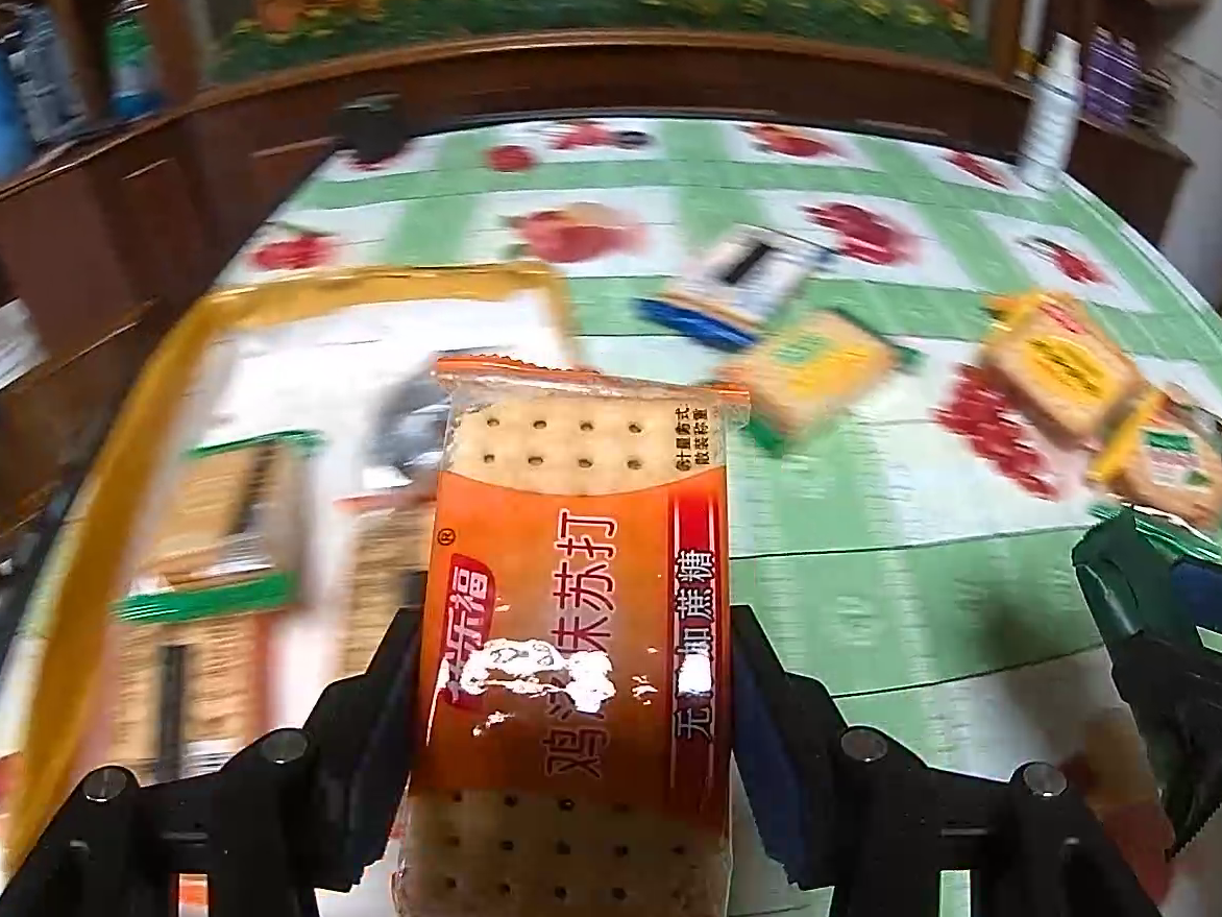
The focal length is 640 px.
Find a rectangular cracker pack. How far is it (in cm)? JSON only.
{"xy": [571, 737], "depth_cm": 9.5}
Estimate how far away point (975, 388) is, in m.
0.284
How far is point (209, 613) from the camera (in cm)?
18.5
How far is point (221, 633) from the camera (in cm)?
18.6
